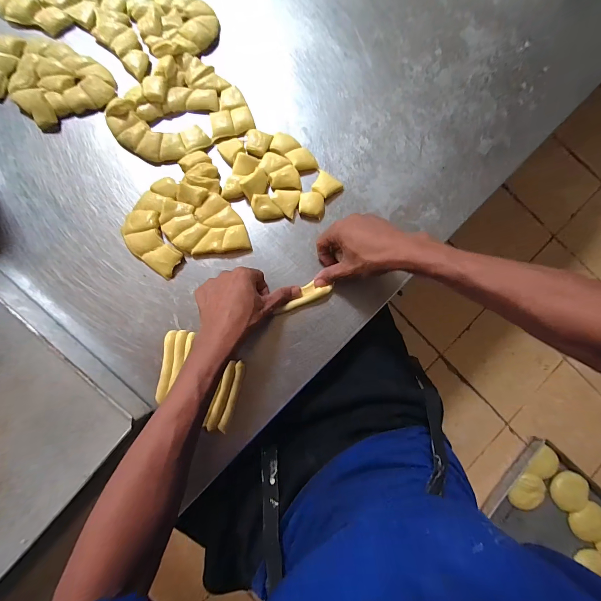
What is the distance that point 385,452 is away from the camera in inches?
16.61

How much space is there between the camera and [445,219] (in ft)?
1.52

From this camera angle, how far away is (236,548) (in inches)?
16.22

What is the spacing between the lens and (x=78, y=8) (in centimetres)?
47.3

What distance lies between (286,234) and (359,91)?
278 mm

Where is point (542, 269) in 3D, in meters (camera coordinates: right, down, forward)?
(0.218, -0.028, 0.266)

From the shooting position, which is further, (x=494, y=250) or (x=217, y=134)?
(x=494, y=250)

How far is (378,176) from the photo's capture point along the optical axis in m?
0.47

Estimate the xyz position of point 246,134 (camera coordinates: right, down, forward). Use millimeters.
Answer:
(-84, -259, 461)

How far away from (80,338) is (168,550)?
1.18m

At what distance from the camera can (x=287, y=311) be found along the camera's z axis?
1.412 ft

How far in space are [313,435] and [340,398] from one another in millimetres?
69

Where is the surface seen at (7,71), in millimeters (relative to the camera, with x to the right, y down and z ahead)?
(-447, -350, 451)

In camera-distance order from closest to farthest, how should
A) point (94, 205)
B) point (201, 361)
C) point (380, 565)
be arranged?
point (380, 565)
point (201, 361)
point (94, 205)

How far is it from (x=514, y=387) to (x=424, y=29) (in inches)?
51.39

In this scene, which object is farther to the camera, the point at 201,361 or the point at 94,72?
the point at 94,72

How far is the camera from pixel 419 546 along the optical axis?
23.8cm

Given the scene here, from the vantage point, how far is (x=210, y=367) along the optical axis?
317mm

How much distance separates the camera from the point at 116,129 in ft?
1.45

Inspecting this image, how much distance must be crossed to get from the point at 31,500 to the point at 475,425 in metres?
1.40

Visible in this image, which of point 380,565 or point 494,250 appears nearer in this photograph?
point 380,565

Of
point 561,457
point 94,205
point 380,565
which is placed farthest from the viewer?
point 561,457

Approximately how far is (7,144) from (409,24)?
681 millimetres
